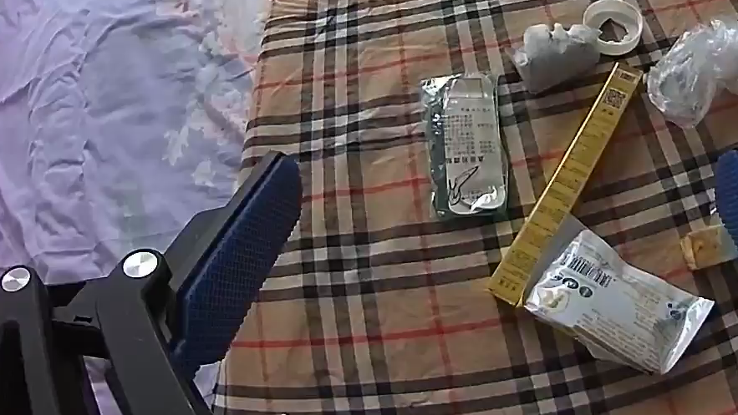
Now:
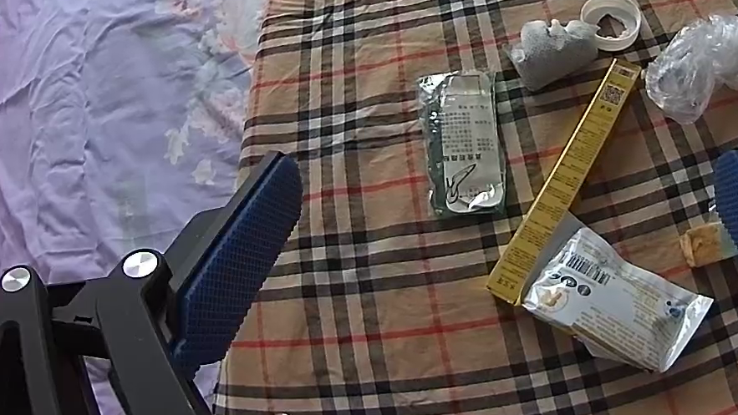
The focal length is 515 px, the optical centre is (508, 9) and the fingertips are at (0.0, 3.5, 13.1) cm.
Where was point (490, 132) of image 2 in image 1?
[493, 135]
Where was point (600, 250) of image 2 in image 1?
[601, 253]
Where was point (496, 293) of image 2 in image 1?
[497, 294]
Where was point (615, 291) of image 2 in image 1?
[616, 293]
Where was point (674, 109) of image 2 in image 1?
[675, 113]
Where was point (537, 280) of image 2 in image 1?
[539, 282]
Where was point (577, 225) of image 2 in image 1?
[578, 228]
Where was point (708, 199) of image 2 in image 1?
[709, 202]
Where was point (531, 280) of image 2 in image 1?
[532, 281]
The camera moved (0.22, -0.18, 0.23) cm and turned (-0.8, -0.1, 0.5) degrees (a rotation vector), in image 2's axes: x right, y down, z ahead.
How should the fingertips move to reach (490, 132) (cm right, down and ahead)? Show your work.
Match in image 1: (493, 135)
Lens distortion: small
With the camera's turn undone = (493, 135) rotated by (0.8, 0.1, -0.5) degrees = (495, 128)
Shift in x = 495 - 490 = 5 px, too small to triangulate
Depth ≈ 28.6 cm
Right of the camera ≈ -1.0 cm
Down from the camera ≈ 7.0 cm
From the fingertips = (right, down, depth) - fingertips = (-1.0, 7.0, 28.6) - (0.0, 3.5, 13.1) = (-1.0, 3.5, 15.5) cm
If I closed now, would that point be between the fingertips? no
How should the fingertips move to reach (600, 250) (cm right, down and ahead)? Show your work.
Match in image 1: (601, 253)
Lens distortion: too large to triangulate
Depth ≈ 23.5 cm
Right of the camera ≈ 4.6 cm
Down from the camera ≈ 12.1 cm
From the fingertips = (right, down, depth) - fingertips = (4.6, 12.1, 23.5) - (0.0, 3.5, 13.1) = (4.6, 8.6, 10.4) cm
If I closed now, would that point be between the fingertips? no
